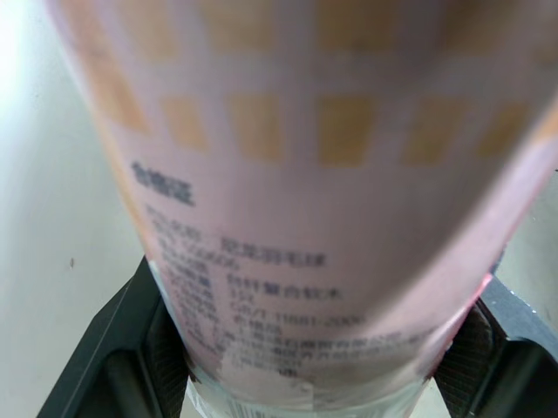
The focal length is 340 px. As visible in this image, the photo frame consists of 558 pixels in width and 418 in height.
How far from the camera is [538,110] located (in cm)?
4.4

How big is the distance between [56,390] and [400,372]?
58 mm

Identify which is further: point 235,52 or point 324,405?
point 324,405

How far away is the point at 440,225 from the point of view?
0.048 metres

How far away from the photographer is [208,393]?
0.069m

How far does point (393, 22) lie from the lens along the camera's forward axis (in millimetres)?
35

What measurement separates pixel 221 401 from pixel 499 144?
0.213 feet

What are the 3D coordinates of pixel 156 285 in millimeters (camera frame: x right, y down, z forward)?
(-25, 15, 68)

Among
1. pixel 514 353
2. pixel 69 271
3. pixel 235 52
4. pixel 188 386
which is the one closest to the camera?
pixel 235 52

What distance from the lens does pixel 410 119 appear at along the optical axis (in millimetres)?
39

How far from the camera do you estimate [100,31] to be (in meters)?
0.042

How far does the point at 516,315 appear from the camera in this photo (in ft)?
0.201

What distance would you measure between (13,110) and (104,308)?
14.6cm

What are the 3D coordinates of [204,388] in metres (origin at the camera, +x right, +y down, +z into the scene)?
(-0.015, 0.037, 0.069)

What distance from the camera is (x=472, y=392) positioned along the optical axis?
2.52 inches

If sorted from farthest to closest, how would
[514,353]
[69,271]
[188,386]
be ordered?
[69,271], [188,386], [514,353]

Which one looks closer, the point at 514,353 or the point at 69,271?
the point at 514,353

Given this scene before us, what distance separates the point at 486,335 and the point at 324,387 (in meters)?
0.031

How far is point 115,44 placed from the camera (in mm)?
41

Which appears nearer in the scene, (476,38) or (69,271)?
(476,38)

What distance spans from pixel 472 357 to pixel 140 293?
6.4 centimetres

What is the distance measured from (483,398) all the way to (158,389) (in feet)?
0.198

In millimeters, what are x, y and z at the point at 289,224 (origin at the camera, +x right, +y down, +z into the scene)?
(1, 2, 44)
